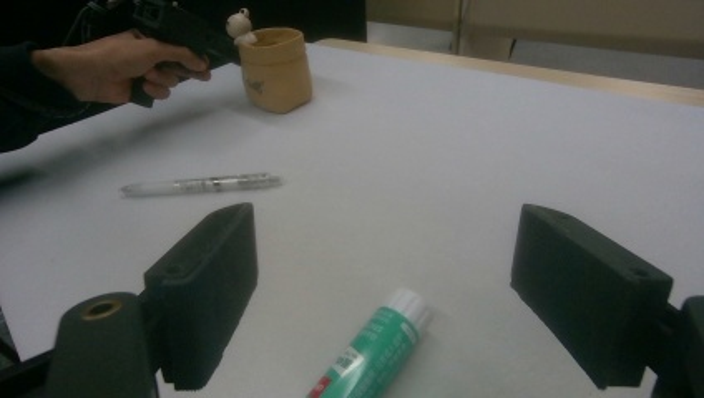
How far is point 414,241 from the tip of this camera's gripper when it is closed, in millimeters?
135

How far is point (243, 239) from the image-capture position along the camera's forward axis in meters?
0.086

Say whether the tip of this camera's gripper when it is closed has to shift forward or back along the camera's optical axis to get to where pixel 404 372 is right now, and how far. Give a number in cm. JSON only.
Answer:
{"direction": "forward", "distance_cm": 6.3}

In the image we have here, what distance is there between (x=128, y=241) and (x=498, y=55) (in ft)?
7.194

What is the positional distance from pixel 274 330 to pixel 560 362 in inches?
5.71

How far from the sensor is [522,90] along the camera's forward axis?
401mm

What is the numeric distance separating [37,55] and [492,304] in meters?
0.412

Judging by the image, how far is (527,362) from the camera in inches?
6.76

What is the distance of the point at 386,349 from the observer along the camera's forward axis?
0.522 ft

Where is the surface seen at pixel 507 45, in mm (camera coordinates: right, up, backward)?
(896, 883, -2061)

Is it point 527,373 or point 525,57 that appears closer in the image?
point 527,373

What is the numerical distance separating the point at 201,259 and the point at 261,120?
0.364 meters

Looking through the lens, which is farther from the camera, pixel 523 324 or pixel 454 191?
pixel 454 191

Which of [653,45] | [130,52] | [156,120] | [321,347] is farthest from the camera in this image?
[653,45]

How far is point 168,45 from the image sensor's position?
36.7 cm

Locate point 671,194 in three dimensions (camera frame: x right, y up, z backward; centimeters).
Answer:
(22.2, 0.3, -24.9)

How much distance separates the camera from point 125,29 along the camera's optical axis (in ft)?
1.201

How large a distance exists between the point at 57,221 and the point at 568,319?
36.9 cm

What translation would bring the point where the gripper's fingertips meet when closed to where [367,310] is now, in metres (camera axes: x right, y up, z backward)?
(0.001, -0.057, -0.092)

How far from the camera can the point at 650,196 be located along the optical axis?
0.250 metres

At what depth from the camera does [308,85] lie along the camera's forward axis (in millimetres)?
422

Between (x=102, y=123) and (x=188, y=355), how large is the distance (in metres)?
0.494

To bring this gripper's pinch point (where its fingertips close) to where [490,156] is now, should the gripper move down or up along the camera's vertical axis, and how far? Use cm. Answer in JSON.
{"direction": "up", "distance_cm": 4.3}

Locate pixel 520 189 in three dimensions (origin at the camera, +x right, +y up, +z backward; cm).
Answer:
(12.7, 0.7, -27.1)

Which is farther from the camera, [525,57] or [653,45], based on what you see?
[525,57]

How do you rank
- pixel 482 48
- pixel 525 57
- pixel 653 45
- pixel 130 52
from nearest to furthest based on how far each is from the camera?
pixel 130 52
pixel 653 45
pixel 482 48
pixel 525 57

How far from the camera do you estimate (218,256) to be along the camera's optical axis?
7.2 cm
